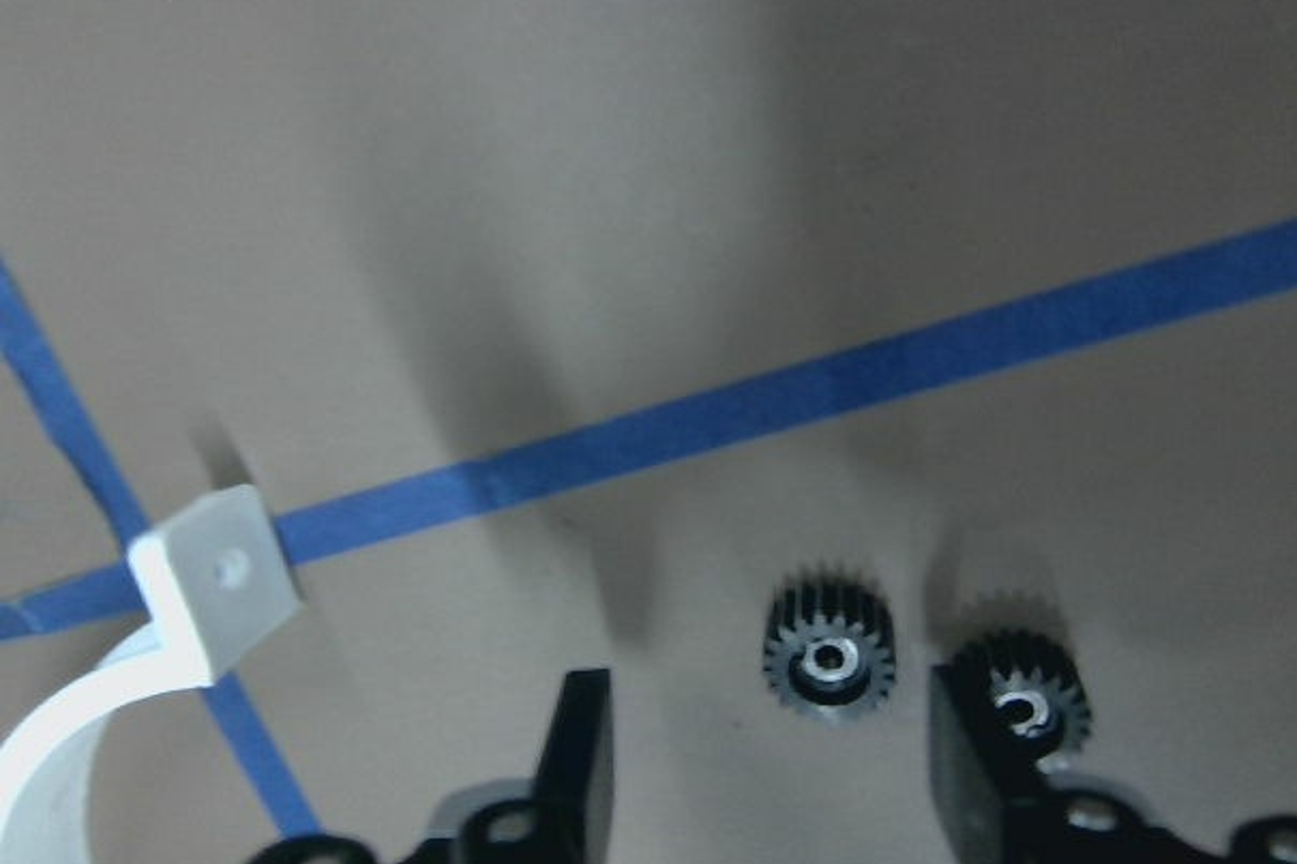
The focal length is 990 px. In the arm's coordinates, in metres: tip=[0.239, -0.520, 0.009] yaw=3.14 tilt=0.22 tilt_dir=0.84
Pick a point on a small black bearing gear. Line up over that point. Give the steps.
Small black bearing gear: pixel (826, 661)
Where the gripper would land: (771, 701)
Offset right in the picture ≈ 0.009 m
Offset up in the picture ≈ 0.007 m
Picture right, in the arm's axes = (cos(yaw), sin(yaw)) = (cos(3.14), sin(3.14)) = (-1.000, 0.002)
Picture up, in the arm's axes = (-sin(yaw), cos(yaw)) = (-0.002, -1.000)
Move = offset right × picture right + offset up × picture up = 0.009 × (-1.000, 0.002) + 0.007 × (-0.002, -1.000) = (-0.009, -0.007) m
Goal = tip + move = (0.239, -0.520) + (-0.009, -0.007) = (0.230, -0.527) m
Length of the move = √((-0.009)² + (-0.007)²) = 0.011 m
Lined up before the move (within 0.02 m)? 0.011 < 0.02, so yes
